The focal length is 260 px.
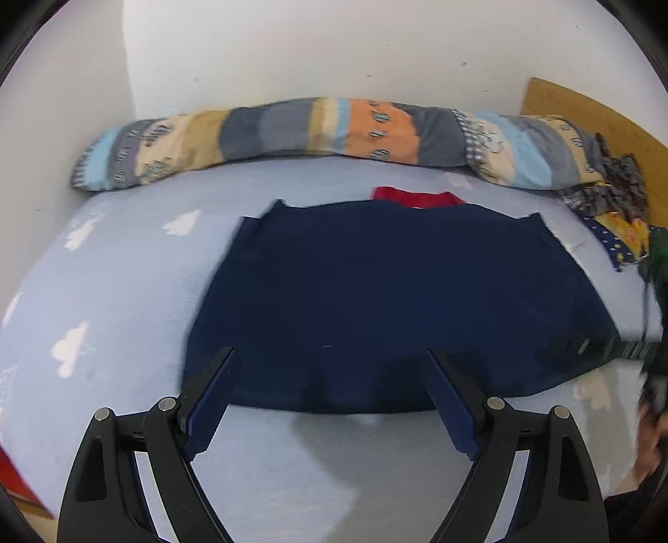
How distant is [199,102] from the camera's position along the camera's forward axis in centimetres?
81.7

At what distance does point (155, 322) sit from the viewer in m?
0.26

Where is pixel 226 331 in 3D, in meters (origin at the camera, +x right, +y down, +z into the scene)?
(-0.106, 0.051, 0.238)

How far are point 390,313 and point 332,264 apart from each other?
8.6 centimetres

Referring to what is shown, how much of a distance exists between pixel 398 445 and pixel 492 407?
14.9 cm

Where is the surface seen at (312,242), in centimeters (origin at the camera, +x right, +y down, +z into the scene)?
(-2.5, -4.6, 31.1)

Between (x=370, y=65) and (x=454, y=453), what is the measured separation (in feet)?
3.91

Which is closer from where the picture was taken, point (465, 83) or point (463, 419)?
point (463, 419)

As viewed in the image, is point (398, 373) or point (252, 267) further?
point (252, 267)

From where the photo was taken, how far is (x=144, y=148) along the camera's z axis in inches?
19.78

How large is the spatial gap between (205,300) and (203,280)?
6.1 cm

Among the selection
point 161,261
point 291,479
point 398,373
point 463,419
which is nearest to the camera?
point 463,419

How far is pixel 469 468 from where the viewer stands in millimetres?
154

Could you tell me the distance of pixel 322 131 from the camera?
0.52 meters

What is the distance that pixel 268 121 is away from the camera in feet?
1.66

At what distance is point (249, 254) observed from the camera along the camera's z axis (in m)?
0.29

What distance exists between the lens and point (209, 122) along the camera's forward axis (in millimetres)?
516
